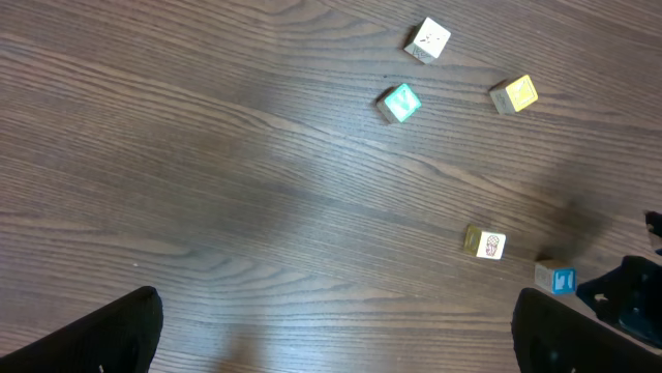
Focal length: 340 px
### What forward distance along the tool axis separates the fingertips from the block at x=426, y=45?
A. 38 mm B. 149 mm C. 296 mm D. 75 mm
C

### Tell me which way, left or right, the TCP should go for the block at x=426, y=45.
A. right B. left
A

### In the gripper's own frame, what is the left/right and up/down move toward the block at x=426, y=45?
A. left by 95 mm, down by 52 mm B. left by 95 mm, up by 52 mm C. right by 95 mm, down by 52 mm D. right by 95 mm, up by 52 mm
D

